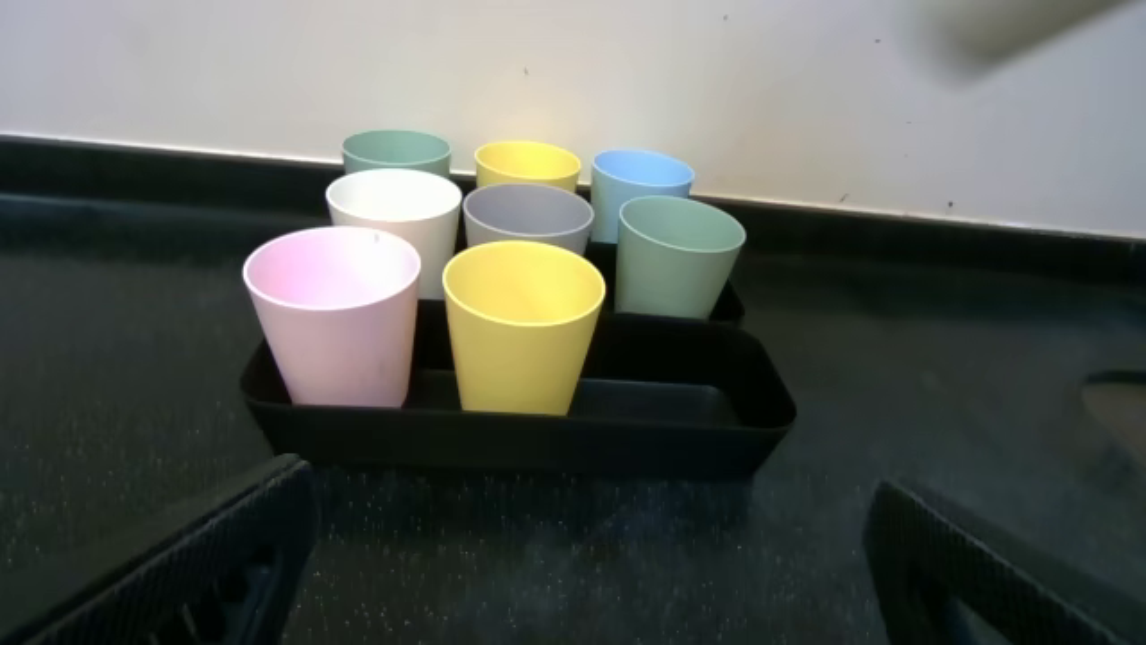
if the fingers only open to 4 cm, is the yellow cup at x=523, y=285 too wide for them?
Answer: yes
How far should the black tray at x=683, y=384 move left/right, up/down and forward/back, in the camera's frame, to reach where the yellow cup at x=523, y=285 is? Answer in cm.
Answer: left by 9.6 cm, up by 5.8 cm and back by 4.5 cm
